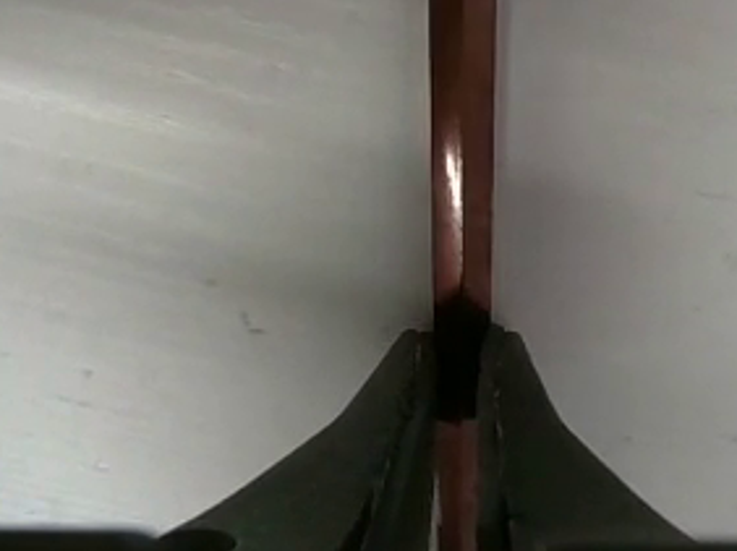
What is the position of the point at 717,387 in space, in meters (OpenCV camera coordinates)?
(0.053, 0.017, 0.149)

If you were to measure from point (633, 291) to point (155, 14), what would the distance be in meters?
0.073

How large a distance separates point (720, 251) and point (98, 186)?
3.33 inches

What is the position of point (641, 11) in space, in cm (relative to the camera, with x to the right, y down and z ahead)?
(3.3, -3.2, 12.2)

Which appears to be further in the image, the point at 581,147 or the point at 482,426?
the point at 581,147

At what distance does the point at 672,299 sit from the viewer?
0.142 metres

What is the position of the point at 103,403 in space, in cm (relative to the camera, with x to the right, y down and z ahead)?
(-3.9, 1.9, 15.9)

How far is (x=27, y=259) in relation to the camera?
0.147m

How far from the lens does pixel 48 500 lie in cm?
17.0

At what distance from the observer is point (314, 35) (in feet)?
0.416

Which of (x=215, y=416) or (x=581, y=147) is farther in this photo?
(x=215, y=416)

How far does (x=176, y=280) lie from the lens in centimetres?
14.7

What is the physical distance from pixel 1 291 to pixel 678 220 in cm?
9.4

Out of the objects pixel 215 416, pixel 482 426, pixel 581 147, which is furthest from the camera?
pixel 215 416

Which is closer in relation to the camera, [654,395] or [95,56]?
[95,56]

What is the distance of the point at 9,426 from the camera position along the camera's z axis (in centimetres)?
16.3

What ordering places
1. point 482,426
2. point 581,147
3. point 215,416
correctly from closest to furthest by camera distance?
1. point 482,426
2. point 581,147
3. point 215,416

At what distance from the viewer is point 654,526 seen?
81 millimetres

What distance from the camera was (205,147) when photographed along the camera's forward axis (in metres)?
0.136

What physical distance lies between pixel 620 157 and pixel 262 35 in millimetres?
48

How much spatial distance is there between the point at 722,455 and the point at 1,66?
0.117m

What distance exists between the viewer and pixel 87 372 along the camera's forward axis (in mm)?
156

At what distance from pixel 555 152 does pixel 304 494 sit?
0.206 ft
